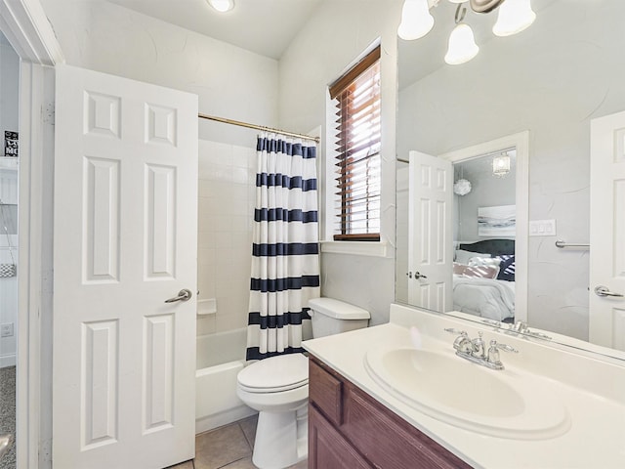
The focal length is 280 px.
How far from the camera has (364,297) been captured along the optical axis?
157 cm

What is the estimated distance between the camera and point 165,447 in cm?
142

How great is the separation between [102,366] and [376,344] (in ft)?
4.22

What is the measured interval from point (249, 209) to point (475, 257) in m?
1.79

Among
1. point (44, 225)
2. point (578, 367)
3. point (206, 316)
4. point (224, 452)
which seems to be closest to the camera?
point (578, 367)

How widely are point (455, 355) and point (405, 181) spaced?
0.76m

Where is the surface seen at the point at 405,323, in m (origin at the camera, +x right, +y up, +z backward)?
(0.42, -0.40, -1.24)

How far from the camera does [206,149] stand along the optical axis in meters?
2.20

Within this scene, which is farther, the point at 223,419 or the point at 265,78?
the point at 265,78

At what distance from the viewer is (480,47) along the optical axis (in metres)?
1.01

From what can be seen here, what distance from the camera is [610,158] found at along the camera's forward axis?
28.1 inches

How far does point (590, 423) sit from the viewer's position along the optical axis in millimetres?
605

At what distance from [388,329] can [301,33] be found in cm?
223

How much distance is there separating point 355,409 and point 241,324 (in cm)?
169

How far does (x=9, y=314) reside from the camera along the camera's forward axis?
2.26m

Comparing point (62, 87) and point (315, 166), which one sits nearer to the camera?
point (62, 87)

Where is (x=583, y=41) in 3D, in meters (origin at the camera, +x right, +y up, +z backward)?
(0.75, 0.53, -0.76)

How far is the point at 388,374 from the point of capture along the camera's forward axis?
0.79 metres

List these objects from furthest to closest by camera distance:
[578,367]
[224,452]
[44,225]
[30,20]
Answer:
[224,452], [44,225], [30,20], [578,367]

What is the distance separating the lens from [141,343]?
137cm

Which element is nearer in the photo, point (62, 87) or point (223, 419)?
point (62, 87)

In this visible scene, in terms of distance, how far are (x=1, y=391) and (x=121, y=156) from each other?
2017 mm

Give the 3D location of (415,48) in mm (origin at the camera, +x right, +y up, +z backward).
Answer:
(466, 841, -1248)
